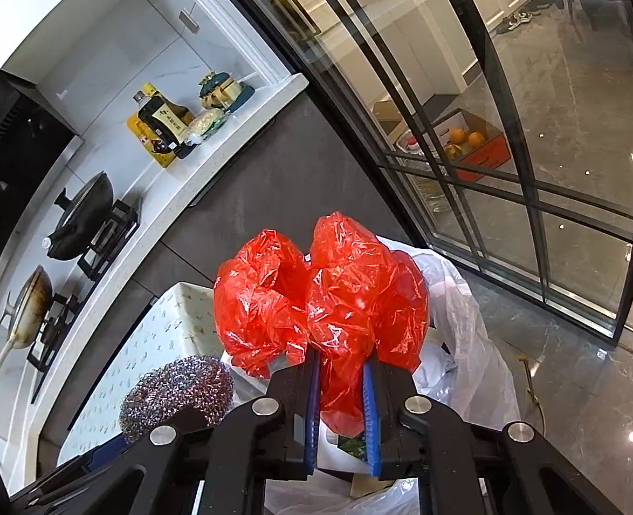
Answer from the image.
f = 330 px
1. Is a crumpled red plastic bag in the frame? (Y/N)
Y
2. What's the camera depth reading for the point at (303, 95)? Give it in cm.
77.7
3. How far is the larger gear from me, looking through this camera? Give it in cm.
not found
